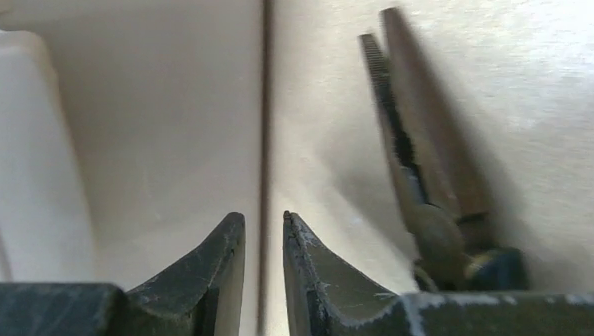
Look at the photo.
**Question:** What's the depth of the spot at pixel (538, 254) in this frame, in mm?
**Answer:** 99 millimeters

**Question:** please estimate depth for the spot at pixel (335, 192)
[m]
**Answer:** 0.161 meters

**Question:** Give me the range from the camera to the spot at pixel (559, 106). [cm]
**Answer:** 8.6 centimeters

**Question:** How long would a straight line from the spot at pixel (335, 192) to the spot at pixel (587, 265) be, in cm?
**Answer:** 8.4 centimeters

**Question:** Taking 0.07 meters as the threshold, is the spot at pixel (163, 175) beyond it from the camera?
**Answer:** yes

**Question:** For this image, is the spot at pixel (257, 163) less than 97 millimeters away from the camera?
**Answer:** no

